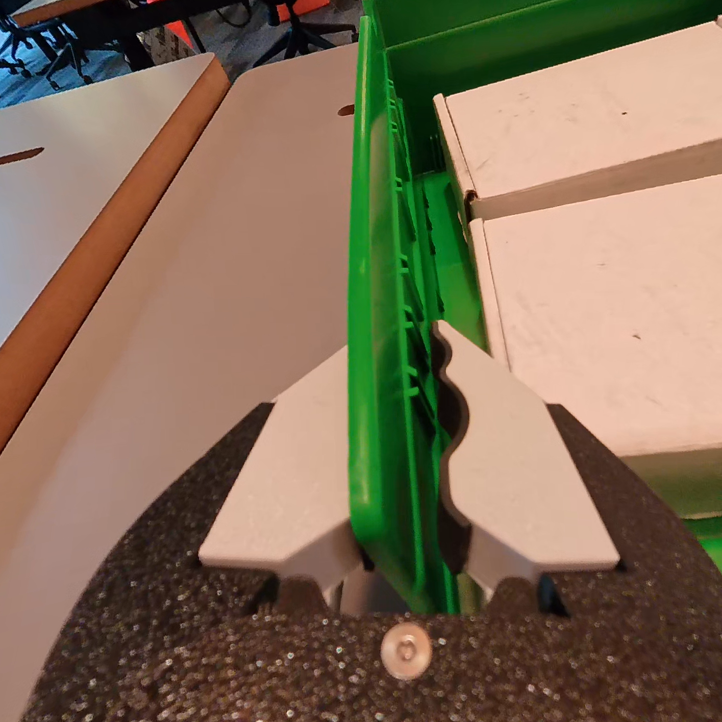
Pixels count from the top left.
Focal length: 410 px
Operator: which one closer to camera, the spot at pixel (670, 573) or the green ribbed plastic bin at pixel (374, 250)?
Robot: spot at pixel (670, 573)
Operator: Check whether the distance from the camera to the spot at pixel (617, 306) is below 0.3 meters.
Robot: Yes
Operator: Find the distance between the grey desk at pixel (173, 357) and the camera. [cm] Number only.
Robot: 26.4
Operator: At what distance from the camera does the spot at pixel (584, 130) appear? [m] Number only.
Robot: 0.183
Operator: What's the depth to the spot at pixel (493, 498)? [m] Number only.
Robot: 0.070
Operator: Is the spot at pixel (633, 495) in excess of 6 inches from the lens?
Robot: No
